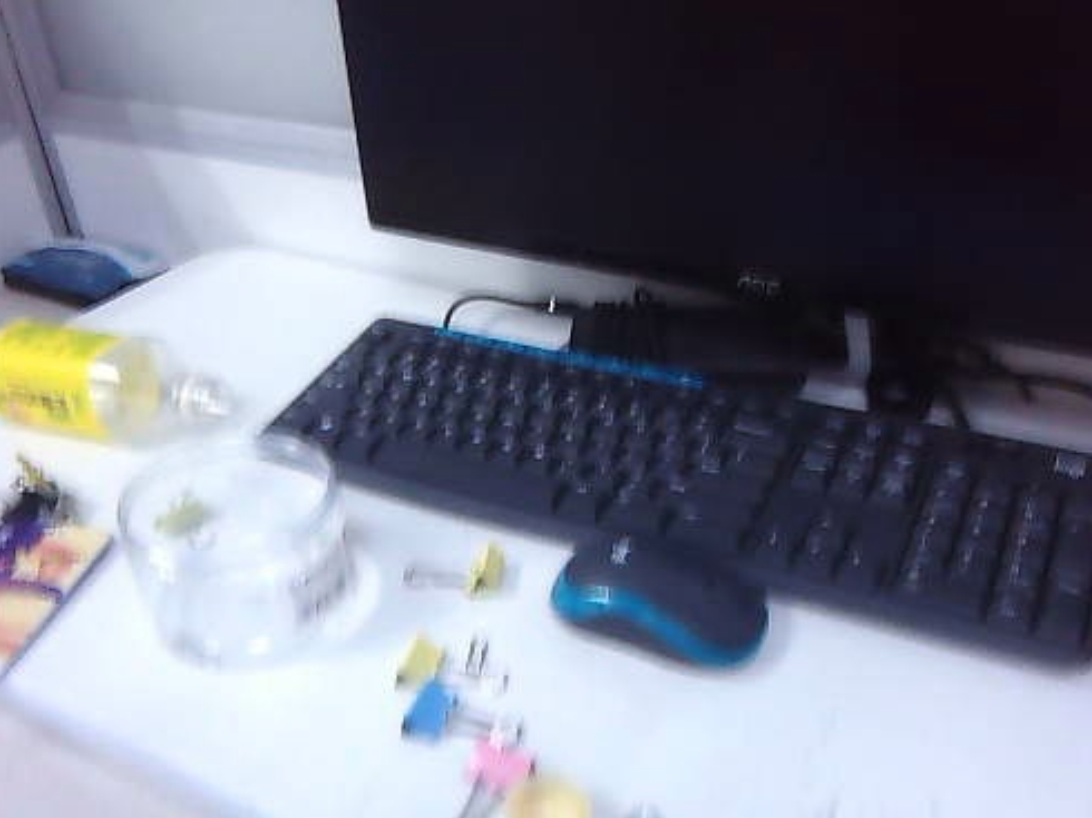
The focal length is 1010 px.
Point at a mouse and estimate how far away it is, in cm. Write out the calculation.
Position in the image: (649, 593)
Opposite edges: (566, 563), (763, 633)
Apparent size = sqrt((763 - 566)**2 + (633 - 563)**2) = 209 px
True size ~ 9.2 cm
Depth = focal length * true size / apparent size = 1010 * 9.2 / 209 = 44.5 cm
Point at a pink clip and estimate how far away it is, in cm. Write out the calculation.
Position in the image: (500, 765)
Opposite edges: (470, 758), (527, 777)
Apparent size = sqrt((527 - 470)**2 + (777 - 758)**2) = 60 px
True size ~ 2.4 cm
Depth = focal length * true size / apparent size = 1010 * 2.4 / 60 = 40.4 cm
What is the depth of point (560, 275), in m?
0.723
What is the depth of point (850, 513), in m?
0.487
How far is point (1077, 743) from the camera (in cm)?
40.1
